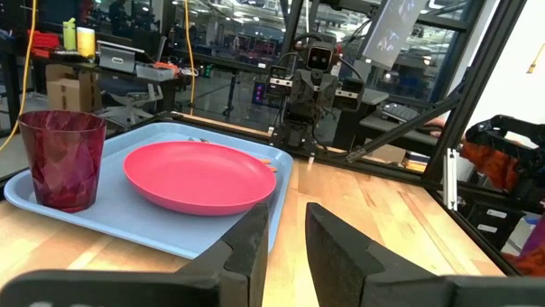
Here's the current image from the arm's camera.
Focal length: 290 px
* **the cup at 62,134 side-to-side offset relative to the gripper:** 9.3 in left.
* **fingertip approach offset of the tray at 123,216:** 10.0 in.
* **Image vertical correction to aim the gripper at the tray at 123,216:** Down.
* **the tray at 123,216 horizontal side vs hand:** Left.
* **fingertip plane to the cup at 62,134:** 8.9 in.
